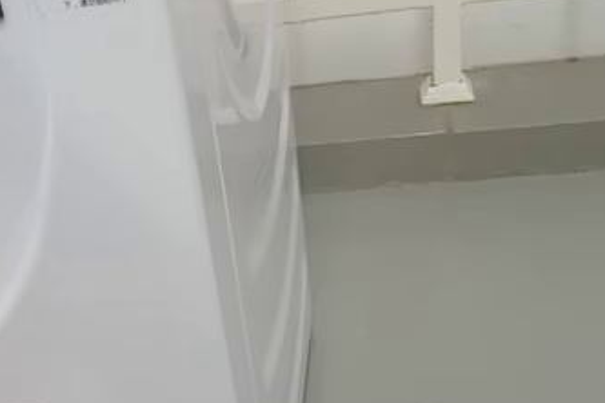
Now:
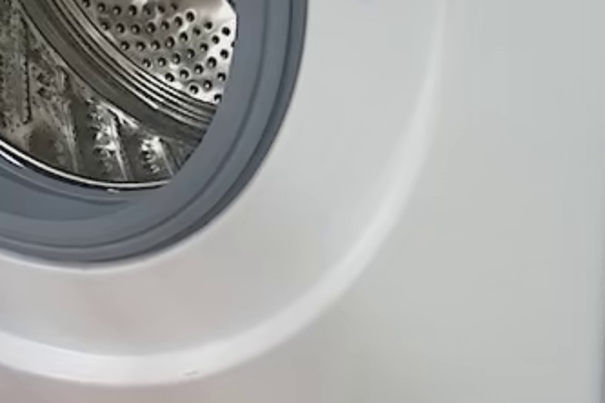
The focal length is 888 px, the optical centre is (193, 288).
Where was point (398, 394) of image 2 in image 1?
[68, 402]
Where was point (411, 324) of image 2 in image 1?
[67, 337]
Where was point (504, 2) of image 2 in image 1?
[88, 63]
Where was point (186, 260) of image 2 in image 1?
out of view
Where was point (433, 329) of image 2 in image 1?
[85, 340]
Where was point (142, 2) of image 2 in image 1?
out of view
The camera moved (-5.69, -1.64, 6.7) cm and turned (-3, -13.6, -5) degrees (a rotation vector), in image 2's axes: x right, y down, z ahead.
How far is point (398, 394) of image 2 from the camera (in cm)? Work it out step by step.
Match in image 1: (68, 402)
Lens distortion: small
Without the rotation = (68, 402) rotated by (3, 13.6, 5) degrees = (272, 352)
Parallax in x = 272 − 398 = -126 px
Pixels from centre = 272 − 193 = 79 px
Depth = (focal length × move right − pixels from centre × move ahead) ÷ parallax = (888 × (-5.69) − 79 × 6.7) ÷ (-126) = (-5052.72 − 529.3) ÷ (-126) = -5582.02 ÷ (-126) = 44.3 cm
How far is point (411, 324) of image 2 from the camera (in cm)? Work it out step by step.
Match in image 1: (67, 337)
Lens distortion: small
Without the rotation = (67, 337) rotated by (3, 13.6, 5) degrees = (277, 288)
Parallax in x = 277 − 411 = -134 px
Pixels from centre = 277 − 193 = 84 px
Depth = (focal length × move right − pixels from centre × move ahead) ÷ parallax = (888 × (-5.69) − 84 × 6.7) ÷ (-134) = (-5052.72 − 562.8) ÷ (-134) = -5615.52 ÷ (-134) = 41.9 cm
